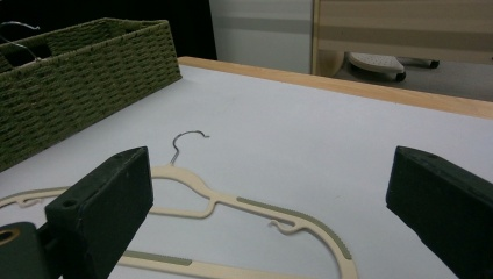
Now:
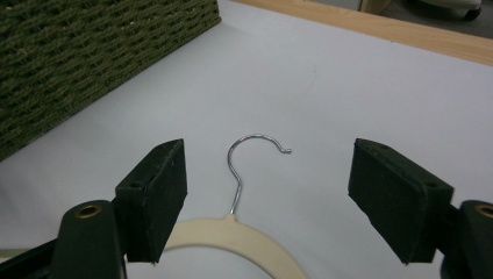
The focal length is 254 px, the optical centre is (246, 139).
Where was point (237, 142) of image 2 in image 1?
[180, 134]
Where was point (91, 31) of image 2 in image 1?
[98, 80]
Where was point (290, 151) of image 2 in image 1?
[209, 136]
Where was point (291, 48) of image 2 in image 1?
[222, 89]
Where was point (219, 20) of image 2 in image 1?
[180, 77]
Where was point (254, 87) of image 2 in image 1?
[195, 109]
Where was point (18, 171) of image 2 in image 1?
[44, 159]
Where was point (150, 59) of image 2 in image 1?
[133, 99]
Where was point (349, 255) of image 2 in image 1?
[228, 173]
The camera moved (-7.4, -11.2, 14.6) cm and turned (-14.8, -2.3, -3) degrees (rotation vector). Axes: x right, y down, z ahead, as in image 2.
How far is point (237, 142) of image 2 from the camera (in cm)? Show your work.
Same point in image 1: (180, 134)
Lens distortion: small
With the camera's turn undone = (180, 134) rotated by (14.8, 2.3, 3) degrees = (190, 64)
Parallax in y = 64 - 142 = -78 px
Pixels from centre = 64 - 139 = -75 px
Depth = (focal length × move down - pixels from centre × move ahead) / parallax = (254 × (-11.2) - (-75) × 14.6) / (-78) = (-2844.8 - (-1095)) / (-78) = -1749.8 / (-78) = 22.4 cm
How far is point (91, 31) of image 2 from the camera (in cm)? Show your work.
Same point in image 1: (98, 80)
Lens distortion: small
With the camera's turn undone = (98, 80) rotated by (14.8, 2.3, 3) degrees = (102, -1)
Parallax in y = -1 - 31 = -32 px
Pixels from centre = -1 - 139 = -140 px
Depth = (focal length × move down - pixels from centre × move ahead) / parallax = (254 × (-11.2) - (-140) × 14.6) / (-32) = (-2844.8 - (-2044)) / (-32) = -800.8 / (-32) = 25.0 cm
